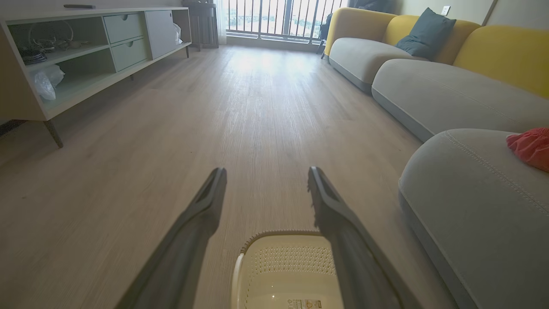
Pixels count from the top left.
The z-distance from the camera to the surface at [89, 263] is 52 cm.
The z-distance from the camera to the surface at [373, 150] is 108 cm.
The z-distance from the camera to the surface at [483, 208] is 42 cm.
The z-distance from the camera to the surface at [413, 262] is 60 cm.
The z-distance from the camera to the surface at [141, 249] is 56 cm.
